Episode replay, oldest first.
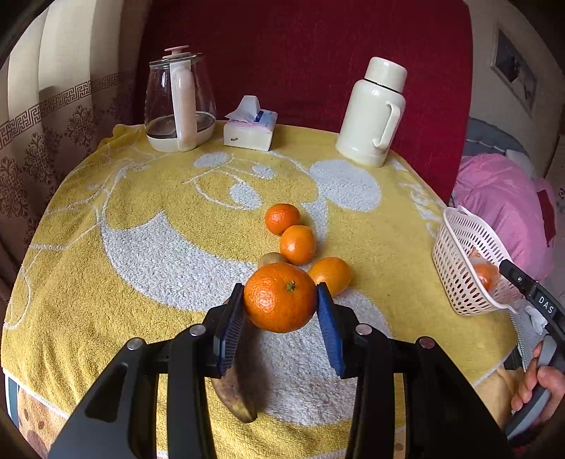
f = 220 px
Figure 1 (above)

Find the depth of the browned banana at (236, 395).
11.2 cm.
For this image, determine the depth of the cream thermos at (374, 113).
35.6 cm.
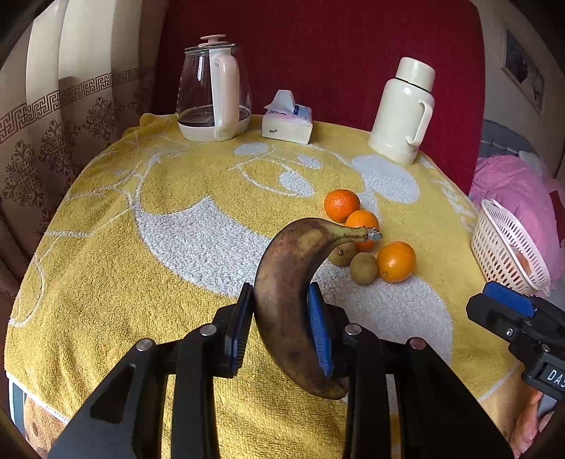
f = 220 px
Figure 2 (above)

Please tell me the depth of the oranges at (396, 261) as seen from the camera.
17.1 cm.
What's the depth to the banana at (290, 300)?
10.6 cm.
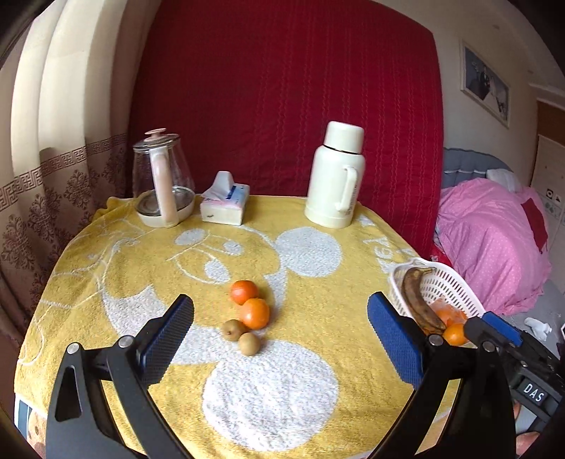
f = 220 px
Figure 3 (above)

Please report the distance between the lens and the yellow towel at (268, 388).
19.5 cm.
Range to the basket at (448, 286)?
29.2 cm.
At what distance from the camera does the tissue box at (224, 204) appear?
45.0 cm.
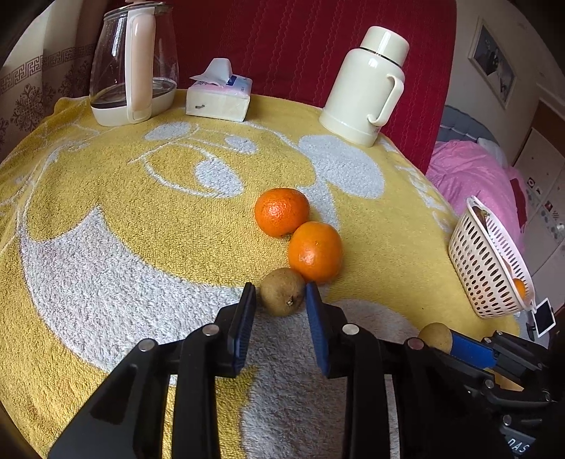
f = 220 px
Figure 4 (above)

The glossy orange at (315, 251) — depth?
12.8 cm.
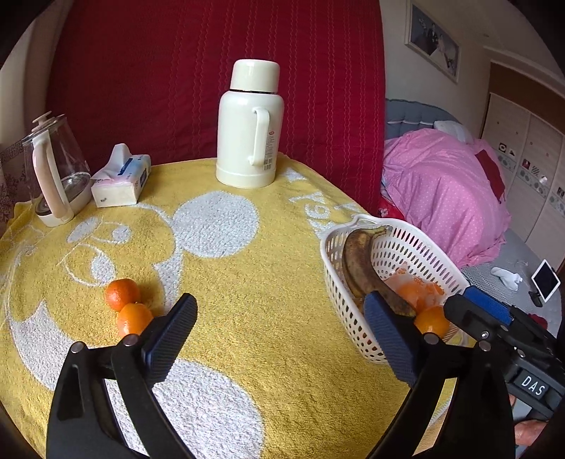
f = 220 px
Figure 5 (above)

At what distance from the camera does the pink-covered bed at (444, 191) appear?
83.1 cm.
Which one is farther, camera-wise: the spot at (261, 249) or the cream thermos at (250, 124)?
The cream thermos at (250, 124).
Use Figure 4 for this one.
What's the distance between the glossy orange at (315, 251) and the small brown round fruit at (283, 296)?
3.3 cm.
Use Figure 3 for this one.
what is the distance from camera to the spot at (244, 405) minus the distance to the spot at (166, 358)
10.1 cm.
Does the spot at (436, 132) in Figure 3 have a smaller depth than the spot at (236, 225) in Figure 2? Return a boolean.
False
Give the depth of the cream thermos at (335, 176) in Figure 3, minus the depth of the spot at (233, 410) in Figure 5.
32.1 cm.
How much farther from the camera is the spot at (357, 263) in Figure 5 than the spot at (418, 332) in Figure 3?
12.8 cm.
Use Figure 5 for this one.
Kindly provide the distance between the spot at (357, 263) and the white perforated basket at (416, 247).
11.8 cm.
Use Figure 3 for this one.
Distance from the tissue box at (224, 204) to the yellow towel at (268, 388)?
36.0 cm.
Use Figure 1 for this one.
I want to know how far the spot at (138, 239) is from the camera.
21.5 cm.
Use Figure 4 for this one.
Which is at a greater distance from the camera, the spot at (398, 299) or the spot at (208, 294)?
The spot at (398, 299).
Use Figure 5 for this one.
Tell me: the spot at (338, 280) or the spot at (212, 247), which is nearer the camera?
The spot at (338, 280).
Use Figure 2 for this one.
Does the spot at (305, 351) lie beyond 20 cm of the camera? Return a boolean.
False
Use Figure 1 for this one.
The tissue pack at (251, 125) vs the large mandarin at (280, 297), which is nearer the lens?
The large mandarin.
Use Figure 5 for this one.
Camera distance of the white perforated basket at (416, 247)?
24.7 cm.
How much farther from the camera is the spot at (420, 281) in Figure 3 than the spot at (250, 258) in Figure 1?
4.9 cm.
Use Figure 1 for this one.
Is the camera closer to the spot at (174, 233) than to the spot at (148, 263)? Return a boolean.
False
